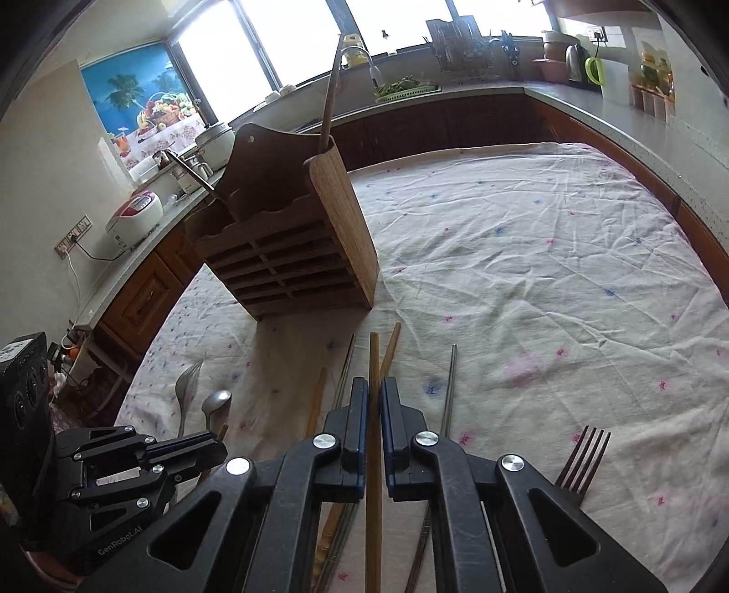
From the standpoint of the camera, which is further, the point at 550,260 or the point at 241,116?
the point at 241,116

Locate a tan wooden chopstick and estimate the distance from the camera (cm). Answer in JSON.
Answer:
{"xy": [374, 478], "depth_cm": 10.4}

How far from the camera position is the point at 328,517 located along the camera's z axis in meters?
0.143

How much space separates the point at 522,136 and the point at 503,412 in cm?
120.5

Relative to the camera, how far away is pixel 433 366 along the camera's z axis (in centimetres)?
19.4

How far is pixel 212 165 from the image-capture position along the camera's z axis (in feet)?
4.667

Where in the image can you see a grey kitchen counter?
[592,105]

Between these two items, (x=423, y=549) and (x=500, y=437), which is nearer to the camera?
(x=423, y=549)

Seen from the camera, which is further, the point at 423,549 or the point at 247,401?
the point at 247,401

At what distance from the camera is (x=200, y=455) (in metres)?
0.129

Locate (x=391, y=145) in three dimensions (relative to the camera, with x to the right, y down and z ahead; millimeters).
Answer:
(93, -736, 1076)

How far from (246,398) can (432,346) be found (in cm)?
16.8

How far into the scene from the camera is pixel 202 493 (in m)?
0.050

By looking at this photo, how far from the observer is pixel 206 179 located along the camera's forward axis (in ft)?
4.097

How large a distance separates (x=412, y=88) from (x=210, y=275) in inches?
47.05

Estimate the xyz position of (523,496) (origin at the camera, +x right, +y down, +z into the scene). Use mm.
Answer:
(38, 45, 51)

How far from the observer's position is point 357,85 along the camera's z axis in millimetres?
1238

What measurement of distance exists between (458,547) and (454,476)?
2.2 centimetres

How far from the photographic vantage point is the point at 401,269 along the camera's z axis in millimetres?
273
